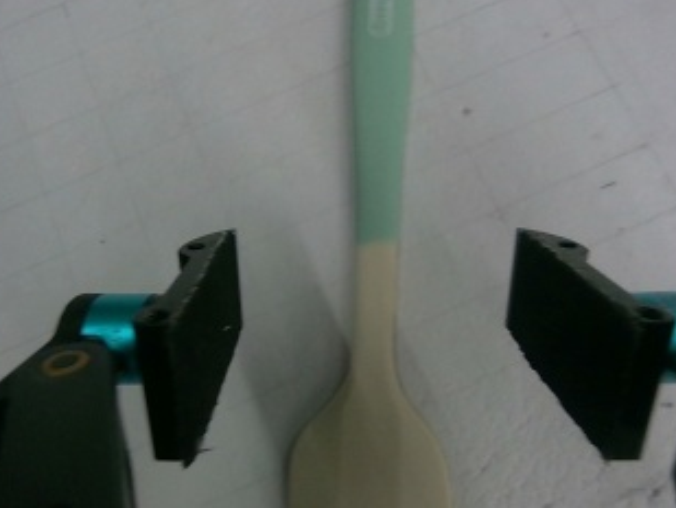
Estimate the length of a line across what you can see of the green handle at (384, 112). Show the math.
True size ≈ 1.5 cm
Opposite edges: (355, 112), (408, 112)
Size in the image = 408 − 355 = 53 px
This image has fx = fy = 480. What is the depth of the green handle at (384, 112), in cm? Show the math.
Depth = focal length × true size ÷ size in the image = 480 × 1.5 ÷ 53 = 13.6 cm
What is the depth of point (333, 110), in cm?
14.1
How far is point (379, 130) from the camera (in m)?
0.138
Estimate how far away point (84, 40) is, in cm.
14.9
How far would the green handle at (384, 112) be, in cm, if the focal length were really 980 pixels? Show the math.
Depth = focal length × true size ÷ size in the image = 980 × 1.5 ÷ 53 = 27.7 cm
